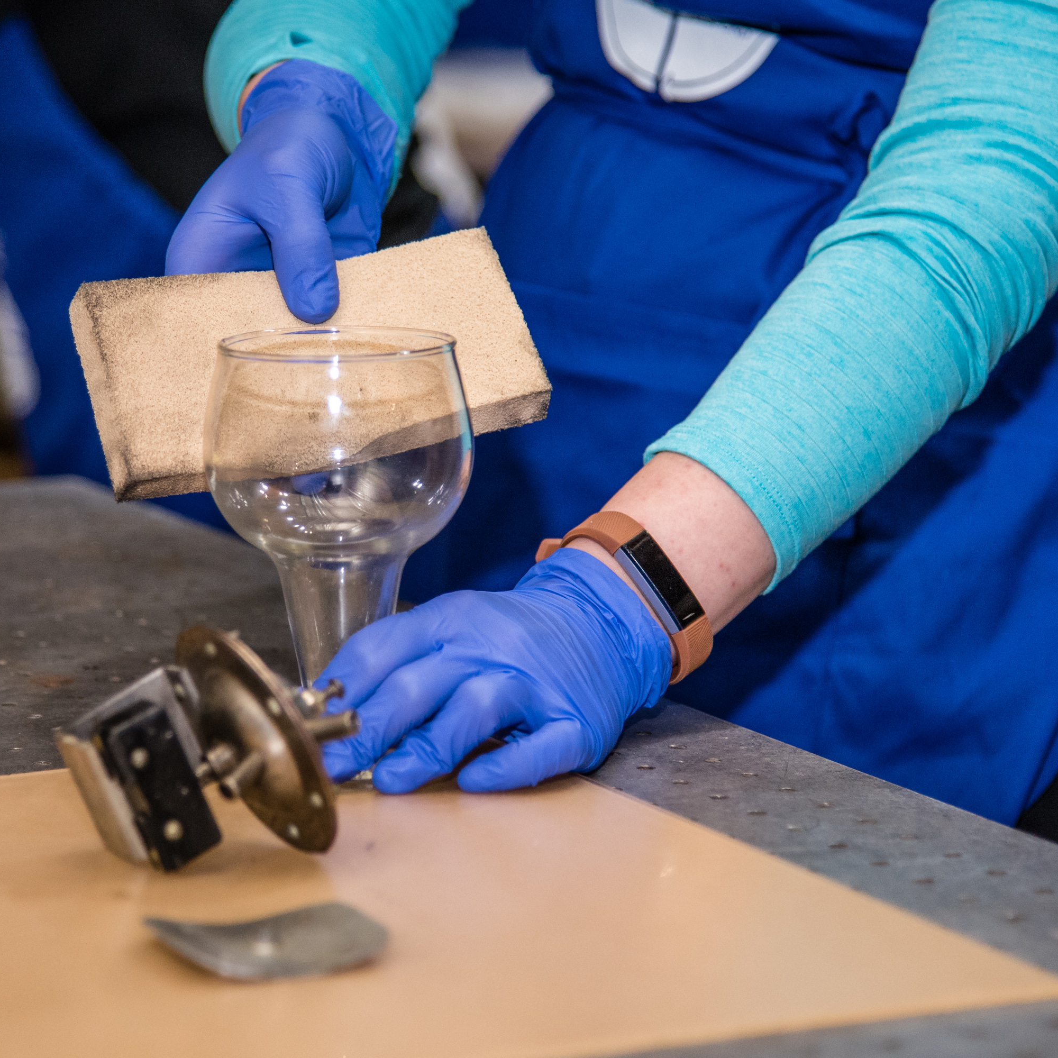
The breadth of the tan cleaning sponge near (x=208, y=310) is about 9.4cm.
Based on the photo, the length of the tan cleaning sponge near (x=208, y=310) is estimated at 18.2cm.
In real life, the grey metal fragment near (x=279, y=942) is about 7.4cm long.
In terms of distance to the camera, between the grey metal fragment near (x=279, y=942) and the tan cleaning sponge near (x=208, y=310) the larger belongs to the tan cleaning sponge.
